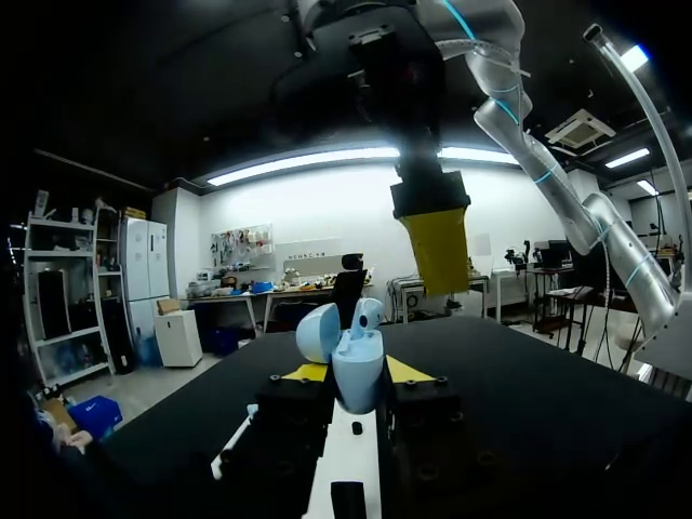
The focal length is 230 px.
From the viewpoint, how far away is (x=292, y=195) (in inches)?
123.94

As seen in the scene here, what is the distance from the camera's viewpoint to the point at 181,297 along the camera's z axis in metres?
2.594

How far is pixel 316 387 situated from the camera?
0.246 feet

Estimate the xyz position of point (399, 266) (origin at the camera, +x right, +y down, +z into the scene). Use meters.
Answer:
(0.504, -0.078, 3.041)

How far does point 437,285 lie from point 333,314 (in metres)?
0.056

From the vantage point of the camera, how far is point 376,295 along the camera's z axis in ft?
9.965

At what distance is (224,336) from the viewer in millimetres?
2333

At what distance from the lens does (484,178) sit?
10.084 ft

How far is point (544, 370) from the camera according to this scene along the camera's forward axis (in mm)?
249

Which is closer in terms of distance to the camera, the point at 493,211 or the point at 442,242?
the point at 442,242

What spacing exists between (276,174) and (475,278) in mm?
3129

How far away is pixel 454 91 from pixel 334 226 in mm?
2628

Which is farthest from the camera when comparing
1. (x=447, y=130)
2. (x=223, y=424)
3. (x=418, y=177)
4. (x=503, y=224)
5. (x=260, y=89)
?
(x=503, y=224)

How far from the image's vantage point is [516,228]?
9.883 ft

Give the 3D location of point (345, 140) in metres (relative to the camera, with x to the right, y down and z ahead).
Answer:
(-0.224, -1.800, 2.732)

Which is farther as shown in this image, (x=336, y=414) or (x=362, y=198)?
(x=362, y=198)

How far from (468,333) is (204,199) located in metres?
4.300

